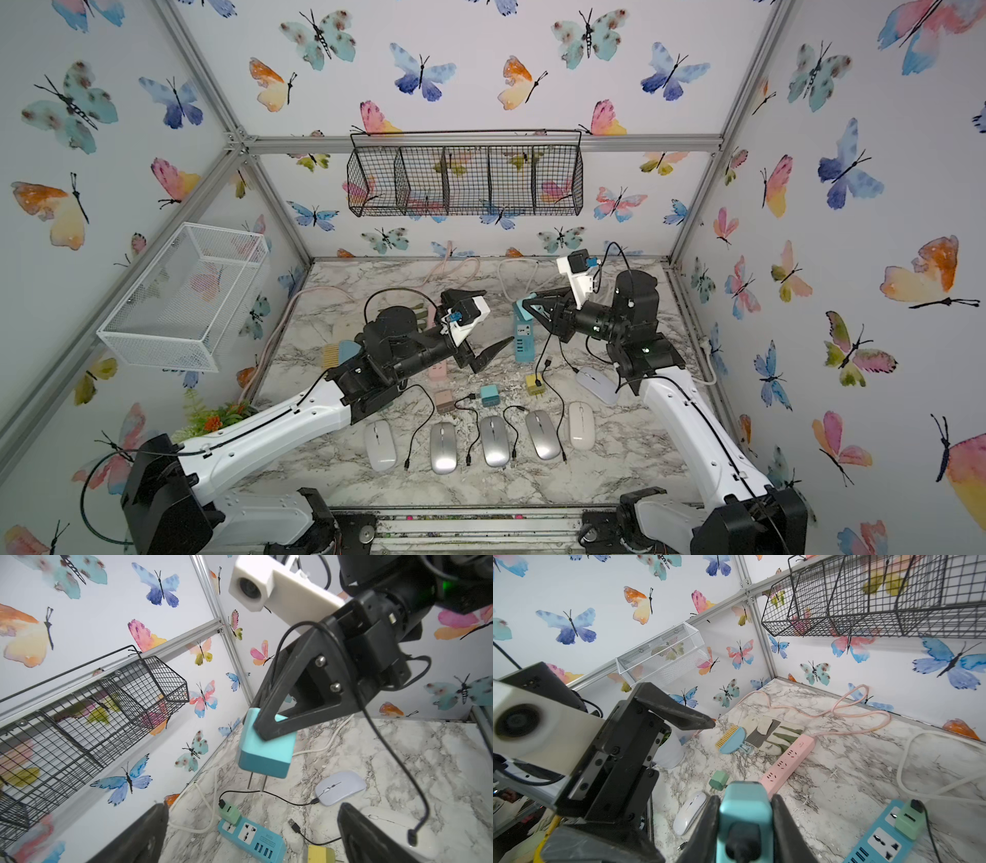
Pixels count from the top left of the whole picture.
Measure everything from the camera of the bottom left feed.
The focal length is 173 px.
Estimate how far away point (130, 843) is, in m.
0.066
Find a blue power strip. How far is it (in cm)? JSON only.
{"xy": [253, 840], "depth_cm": 36.1}
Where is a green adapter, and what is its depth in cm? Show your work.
Location: (229, 812)
Opposite edges: (219, 807), (239, 819)
Apparent size = √((239 − 219)² + (819 − 807)²) = 23 px
True size ≈ 5.4 cm
Depth = focal length × true size / apparent size = 173 × 5.4 / 23 = 40.6 cm
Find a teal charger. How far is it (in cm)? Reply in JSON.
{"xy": [262, 760], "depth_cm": 11.1}
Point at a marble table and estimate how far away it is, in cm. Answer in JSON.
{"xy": [426, 768], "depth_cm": 38.5}
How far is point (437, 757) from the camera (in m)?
0.397
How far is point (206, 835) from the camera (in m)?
0.436
